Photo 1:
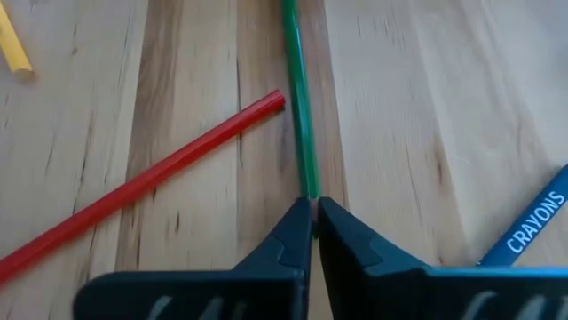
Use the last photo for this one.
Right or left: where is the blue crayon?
right
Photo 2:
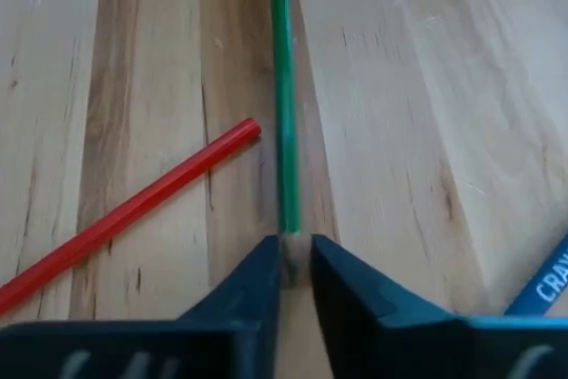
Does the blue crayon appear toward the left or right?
right
